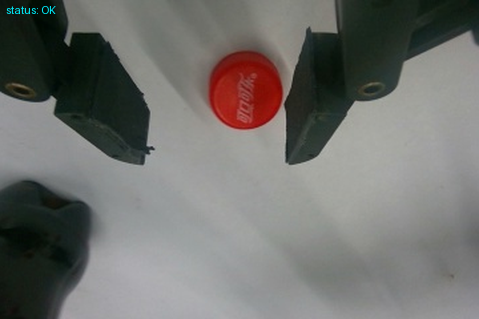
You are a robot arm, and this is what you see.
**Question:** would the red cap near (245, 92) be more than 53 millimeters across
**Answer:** no

